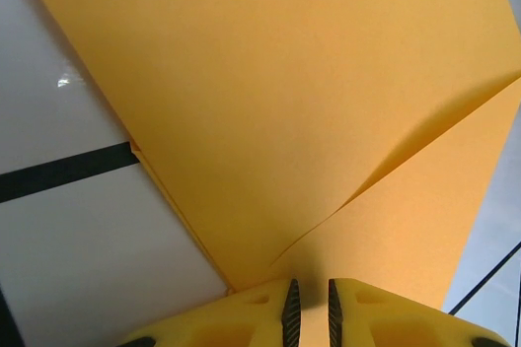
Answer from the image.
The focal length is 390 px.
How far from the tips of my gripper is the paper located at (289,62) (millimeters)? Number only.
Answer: 55
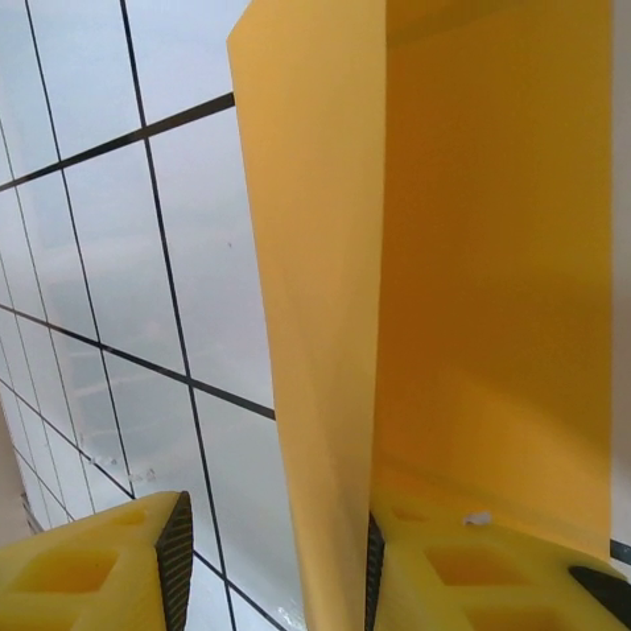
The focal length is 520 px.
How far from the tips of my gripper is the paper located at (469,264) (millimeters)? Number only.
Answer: 63
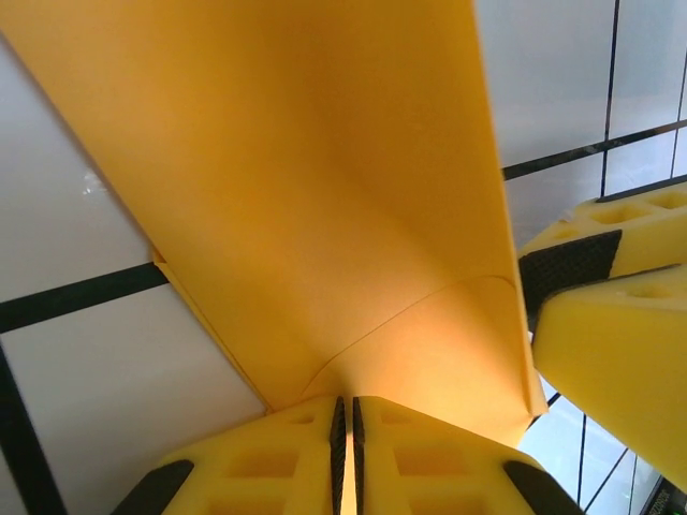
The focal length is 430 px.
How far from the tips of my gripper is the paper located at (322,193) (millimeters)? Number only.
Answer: 49
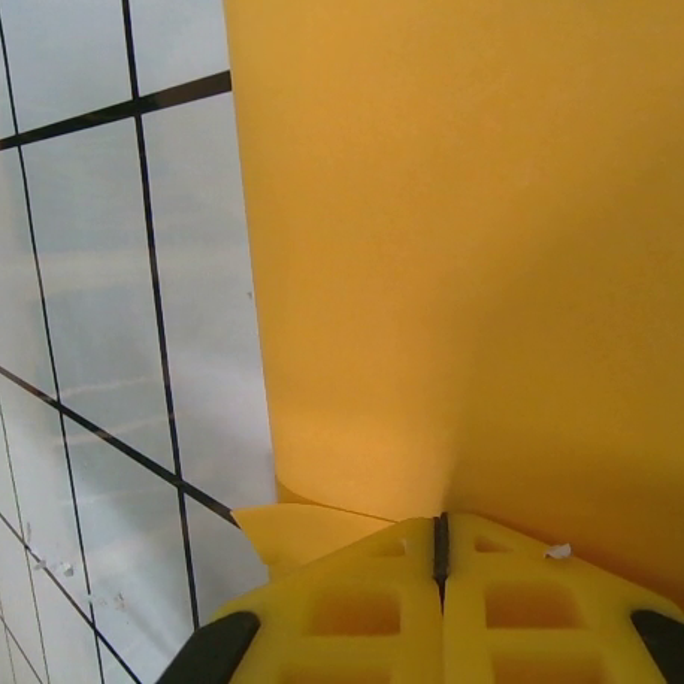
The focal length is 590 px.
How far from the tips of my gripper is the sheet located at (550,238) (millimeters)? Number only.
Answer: 52
